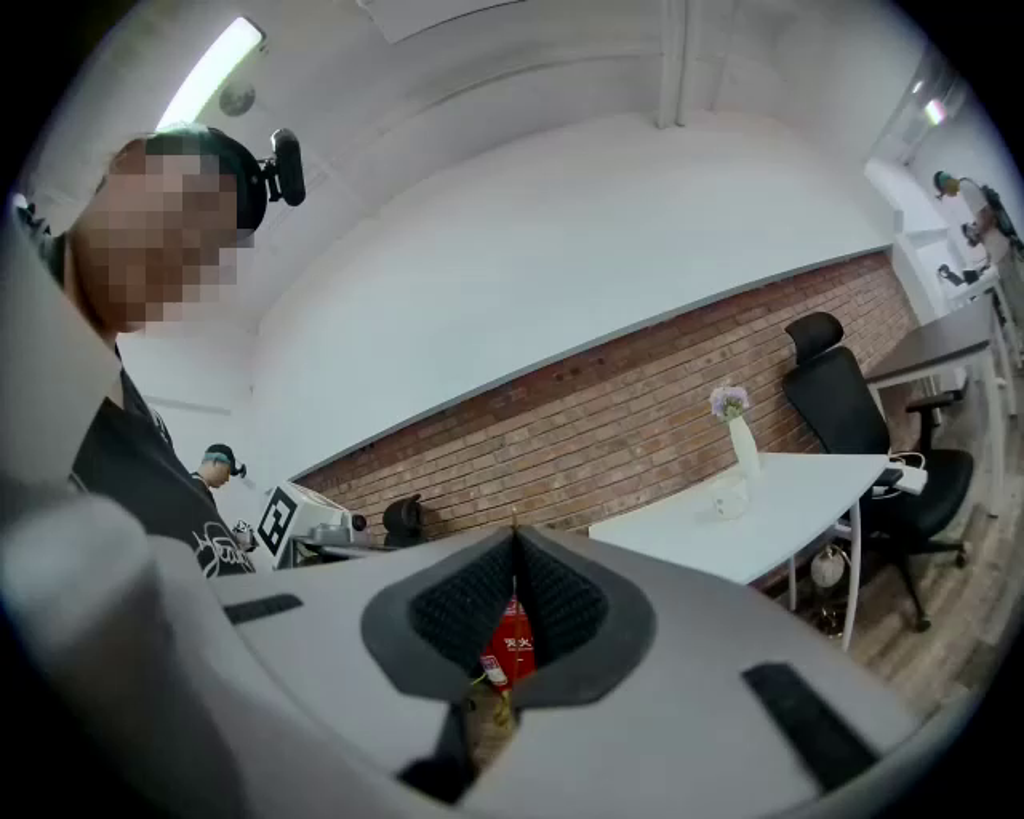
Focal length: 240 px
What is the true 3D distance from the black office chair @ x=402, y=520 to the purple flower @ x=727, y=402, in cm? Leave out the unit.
131.7

